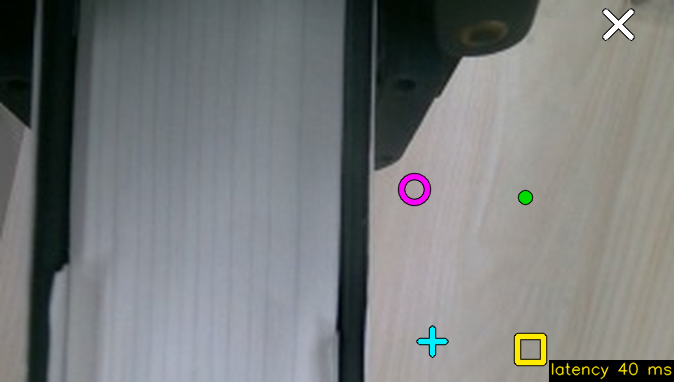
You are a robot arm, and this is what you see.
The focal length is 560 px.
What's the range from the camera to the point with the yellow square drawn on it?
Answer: 0.287 meters
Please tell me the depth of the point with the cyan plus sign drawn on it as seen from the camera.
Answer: 0.285 meters
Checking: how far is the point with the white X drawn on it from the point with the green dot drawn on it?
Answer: 0.094 meters
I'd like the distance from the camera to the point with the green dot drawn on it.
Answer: 0.281 meters
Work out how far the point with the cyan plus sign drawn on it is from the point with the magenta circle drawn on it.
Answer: 0.076 meters
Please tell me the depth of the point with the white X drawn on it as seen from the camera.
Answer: 0.276 meters
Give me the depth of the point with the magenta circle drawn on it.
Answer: 0.278 meters
